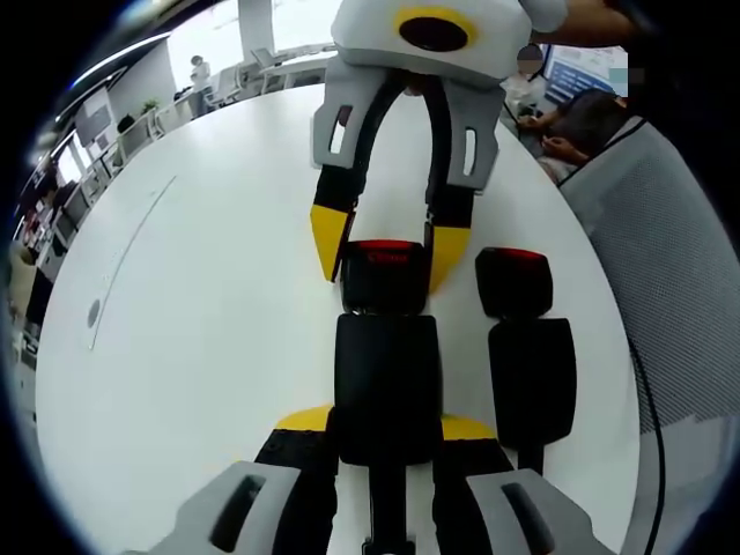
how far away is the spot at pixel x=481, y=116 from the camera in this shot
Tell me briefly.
Somewhere near 9.6 cm.
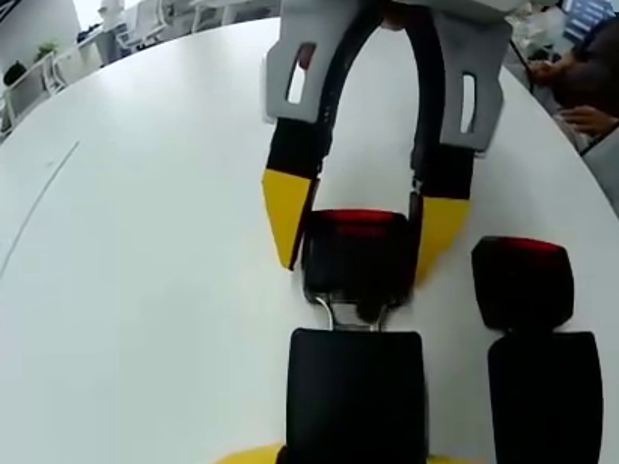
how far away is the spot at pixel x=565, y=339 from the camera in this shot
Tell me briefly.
Somewhere near 10.2 cm.
